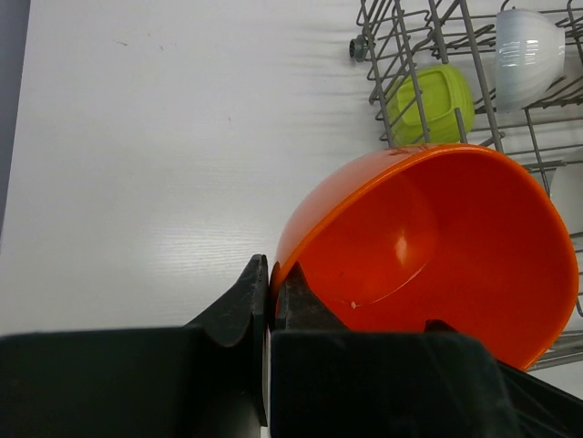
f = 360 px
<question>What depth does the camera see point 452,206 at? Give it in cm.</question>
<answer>About 18.1 cm from the camera.</answer>
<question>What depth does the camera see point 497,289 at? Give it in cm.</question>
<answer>About 17.2 cm from the camera.</answer>
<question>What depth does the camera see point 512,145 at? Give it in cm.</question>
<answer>About 51.0 cm from the camera.</answer>
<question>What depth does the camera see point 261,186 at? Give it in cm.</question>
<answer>About 47.8 cm from the camera.</answer>
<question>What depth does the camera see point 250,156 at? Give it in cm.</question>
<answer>About 48.3 cm from the camera.</answer>
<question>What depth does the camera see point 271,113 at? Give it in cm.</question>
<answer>About 49.7 cm from the camera.</answer>
